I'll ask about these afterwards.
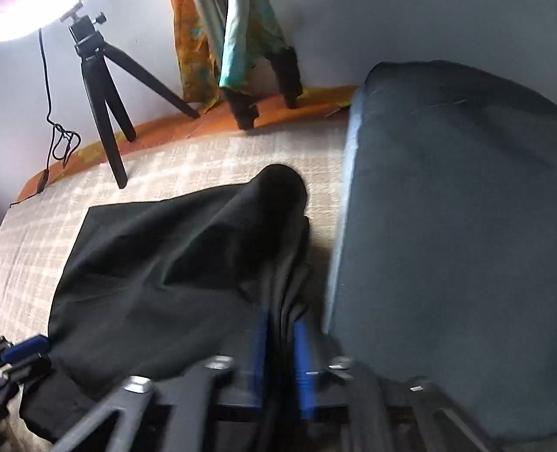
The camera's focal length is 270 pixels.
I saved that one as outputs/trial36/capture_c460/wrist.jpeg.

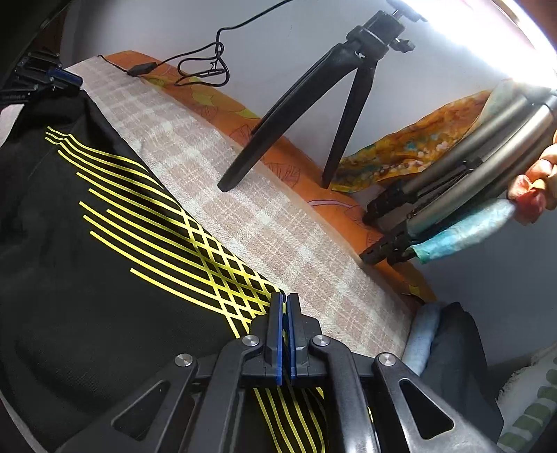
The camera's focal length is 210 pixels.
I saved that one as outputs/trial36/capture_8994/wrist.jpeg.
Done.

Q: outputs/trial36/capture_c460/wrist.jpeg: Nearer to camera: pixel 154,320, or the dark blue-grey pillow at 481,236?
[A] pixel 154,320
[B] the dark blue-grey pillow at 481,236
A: B
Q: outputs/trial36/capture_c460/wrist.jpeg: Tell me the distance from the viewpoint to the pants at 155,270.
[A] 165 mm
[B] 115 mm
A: A
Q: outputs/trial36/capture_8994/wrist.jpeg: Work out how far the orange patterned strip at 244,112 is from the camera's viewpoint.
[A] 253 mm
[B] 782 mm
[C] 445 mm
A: A
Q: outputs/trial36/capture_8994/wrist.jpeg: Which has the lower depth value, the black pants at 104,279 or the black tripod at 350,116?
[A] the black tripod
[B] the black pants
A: B
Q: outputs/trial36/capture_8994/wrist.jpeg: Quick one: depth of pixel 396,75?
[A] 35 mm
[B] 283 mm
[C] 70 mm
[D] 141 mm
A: D
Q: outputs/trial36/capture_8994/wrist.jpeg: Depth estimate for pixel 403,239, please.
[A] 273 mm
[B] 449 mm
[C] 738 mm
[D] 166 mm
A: D
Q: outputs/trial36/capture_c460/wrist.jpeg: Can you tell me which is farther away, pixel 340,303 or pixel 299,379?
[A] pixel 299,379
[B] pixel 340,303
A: B
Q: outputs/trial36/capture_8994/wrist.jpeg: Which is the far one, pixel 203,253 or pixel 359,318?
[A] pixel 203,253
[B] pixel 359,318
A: B
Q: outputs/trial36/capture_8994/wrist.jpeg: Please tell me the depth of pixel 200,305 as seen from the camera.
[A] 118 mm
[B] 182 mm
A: A
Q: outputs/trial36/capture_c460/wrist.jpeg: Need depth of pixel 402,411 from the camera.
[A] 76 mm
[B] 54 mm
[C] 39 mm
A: B
